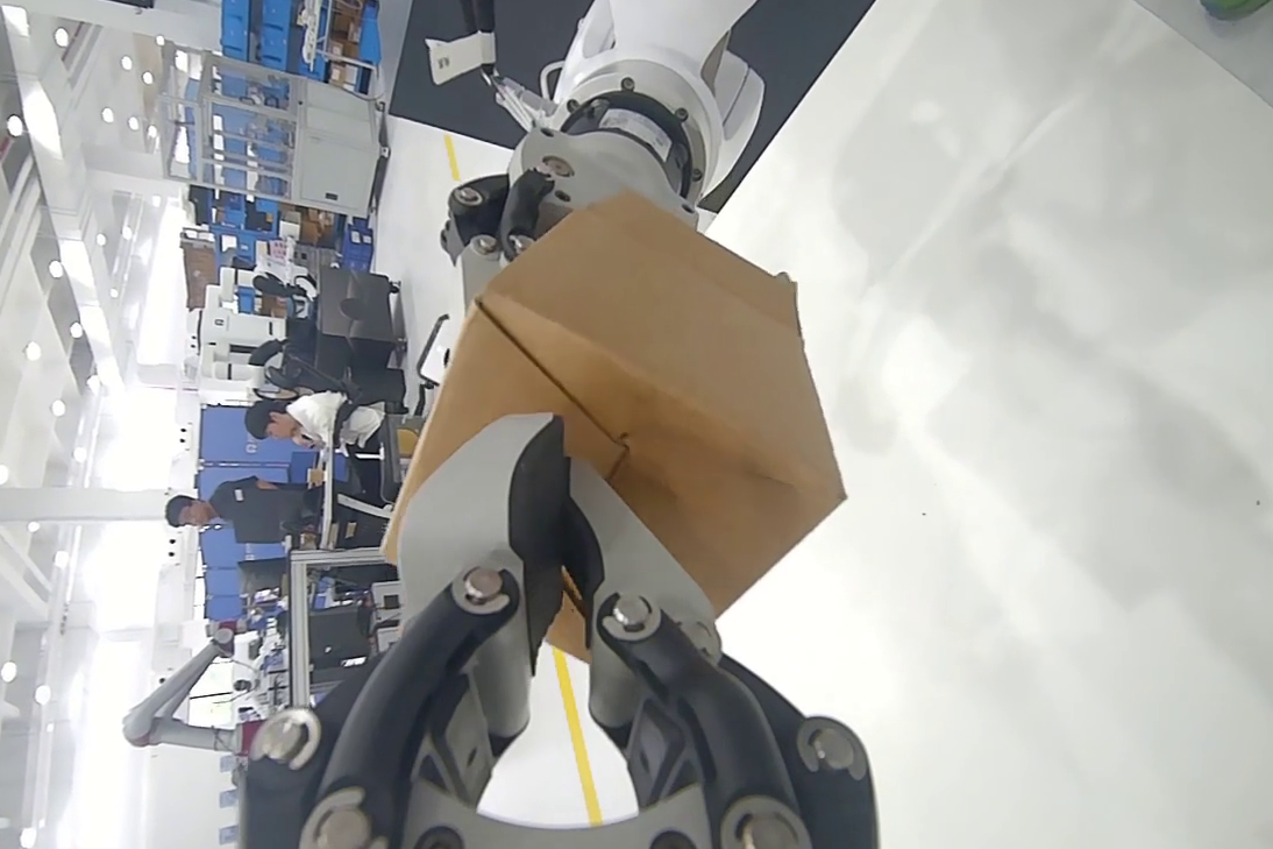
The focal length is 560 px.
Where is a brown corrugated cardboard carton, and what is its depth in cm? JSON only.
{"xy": [669, 359], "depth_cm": 12.0}
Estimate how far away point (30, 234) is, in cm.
547.8
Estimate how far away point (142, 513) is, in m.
5.485
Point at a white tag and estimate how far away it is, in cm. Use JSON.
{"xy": [473, 51], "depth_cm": 20.1}
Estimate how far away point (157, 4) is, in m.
4.816
